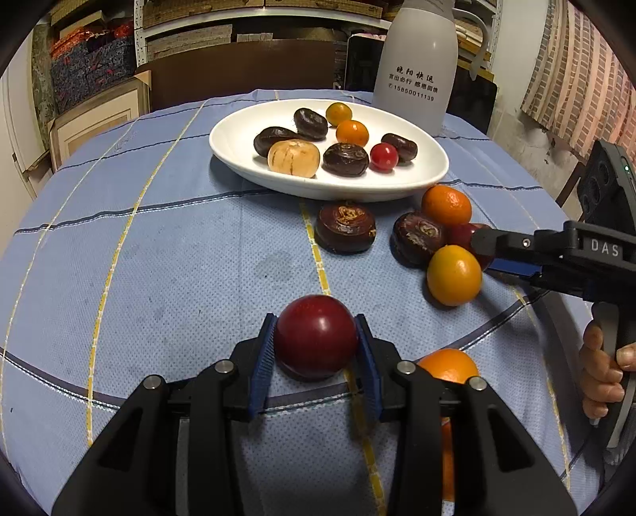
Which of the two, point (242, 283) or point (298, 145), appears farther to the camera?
point (298, 145)

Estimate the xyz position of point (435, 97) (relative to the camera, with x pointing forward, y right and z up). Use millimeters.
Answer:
(297, 198, 269)

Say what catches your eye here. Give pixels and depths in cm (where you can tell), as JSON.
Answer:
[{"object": "dark red round fruit", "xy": [315, 335], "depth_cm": 9.3}, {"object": "tall white jug", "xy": [417, 59]}, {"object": "white oval plate", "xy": [238, 134], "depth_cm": 24.6}, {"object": "yellow-orange fruit", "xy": [453, 274], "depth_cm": 12.3}]

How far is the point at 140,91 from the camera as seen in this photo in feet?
2.103

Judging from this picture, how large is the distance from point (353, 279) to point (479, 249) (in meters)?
0.087

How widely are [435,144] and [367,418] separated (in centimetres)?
28.6

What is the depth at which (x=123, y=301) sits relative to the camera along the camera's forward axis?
0.126m

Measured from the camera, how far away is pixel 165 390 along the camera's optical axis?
0.204 feet

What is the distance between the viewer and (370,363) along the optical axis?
81 millimetres

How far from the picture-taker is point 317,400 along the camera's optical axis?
10.6 centimetres

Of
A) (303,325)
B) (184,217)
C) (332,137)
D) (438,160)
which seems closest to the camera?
(303,325)

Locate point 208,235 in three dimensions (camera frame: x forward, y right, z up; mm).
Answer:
(167, -78, 19)

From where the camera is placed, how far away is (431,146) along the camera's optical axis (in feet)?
0.810

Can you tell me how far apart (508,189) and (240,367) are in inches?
16.07

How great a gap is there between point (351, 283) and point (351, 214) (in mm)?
46

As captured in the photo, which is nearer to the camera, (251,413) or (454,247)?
(251,413)

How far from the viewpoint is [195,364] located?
110mm

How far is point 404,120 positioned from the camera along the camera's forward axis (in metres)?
0.284
